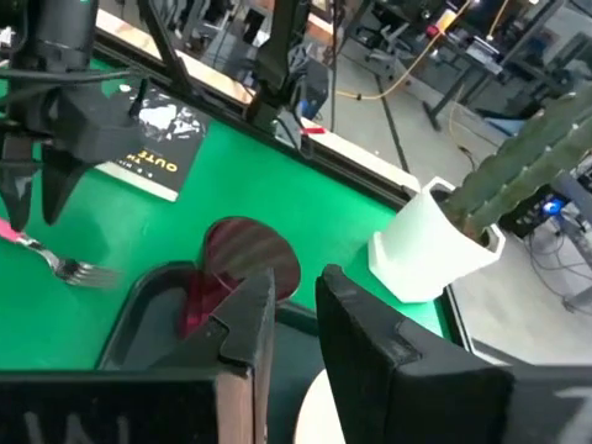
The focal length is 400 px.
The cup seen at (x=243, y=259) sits 34.8 cm from the camera.
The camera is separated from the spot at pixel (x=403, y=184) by 87.1 cm.
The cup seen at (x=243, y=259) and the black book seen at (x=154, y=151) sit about 26.3 cm from each other.
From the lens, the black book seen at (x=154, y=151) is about 52.6 cm away.
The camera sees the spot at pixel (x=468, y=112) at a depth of 511.6 cm.
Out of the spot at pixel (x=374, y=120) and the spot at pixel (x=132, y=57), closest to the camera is the spot at pixel (x=132, y=57).
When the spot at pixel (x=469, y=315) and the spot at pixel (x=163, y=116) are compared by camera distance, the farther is the spot at pixel (x=469, y=315).
